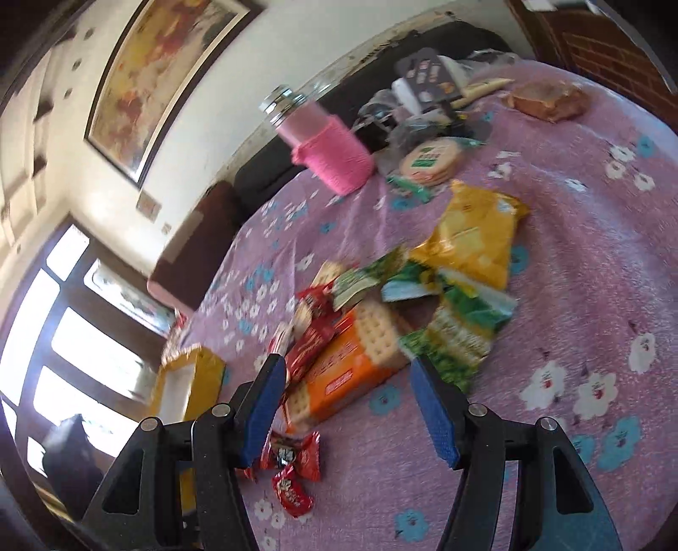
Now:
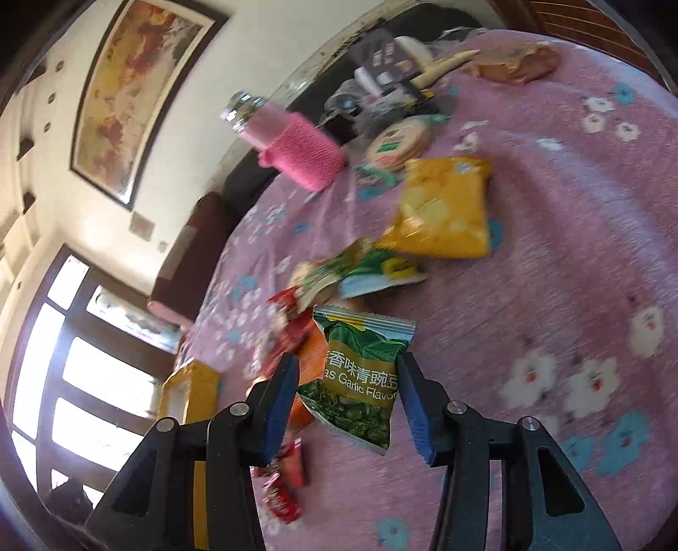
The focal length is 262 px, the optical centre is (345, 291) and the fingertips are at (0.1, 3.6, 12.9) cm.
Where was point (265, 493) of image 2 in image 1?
[277, 485]
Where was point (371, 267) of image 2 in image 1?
[410, 276]
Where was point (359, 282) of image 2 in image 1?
[399, 288]
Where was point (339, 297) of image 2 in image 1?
[377, 299]
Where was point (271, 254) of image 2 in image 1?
[293, 250]
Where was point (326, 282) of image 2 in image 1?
[365, 284]
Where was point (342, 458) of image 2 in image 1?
[363, 452]
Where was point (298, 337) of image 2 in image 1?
[329, 333]
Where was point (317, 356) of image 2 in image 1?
[348, 353]
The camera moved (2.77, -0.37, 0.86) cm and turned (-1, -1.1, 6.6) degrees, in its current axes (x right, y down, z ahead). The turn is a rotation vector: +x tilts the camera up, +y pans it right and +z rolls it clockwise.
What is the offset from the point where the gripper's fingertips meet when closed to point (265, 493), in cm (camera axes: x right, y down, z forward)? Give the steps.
Match in image 1: (277, 485)
Lens distortion: too large to triangulate
Estimated depth ≈ 14.4 cm
Right of the camera ≈ -6.0 cm
Down from the camera ≈ 14.9 cm
From the fingertips = (right, down, depth) − fingertips = (-6.0, 14.9, 14.4) − (0.1, 3.6, 12.9) = (-6.1, 11.3, 1.5) cm
Between the fingers? no
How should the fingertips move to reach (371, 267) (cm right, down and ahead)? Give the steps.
Match in image 1: (410, 276)
Lens distortion: small
Corrected for the turn = (410, 276) rotated by (1, 1.1, -6.6) degrees = (413, 264)
Disparity in x = 413 − 371 = 42 px
Pixels from centre = 413 − 345 = 68 px
Depth = (focal length × move right − pixels from centre × move ahead) / disparity = (262 × 2.77 − 68 × 0.86) / 42 = (725.74 − 58.48) / 42 = 667.26 / 42 = 15.9 cm
Right of the camera = (x − centre x) × depth / focal length = (371 − 345) × 15.9 / 262 = 1.6 cm
Down from the camera = (y − centre y) × depth / focal length = (267 − 291) × 15.9 / 262 = -1.5 cm
From the fingertips = (right, down, depth) − fingertips = (1.6, -1.5, 15.9) − (0.1, 3.6, 12.9) = (1.5, -5.1, 3.0) cm
Between the fingers? no
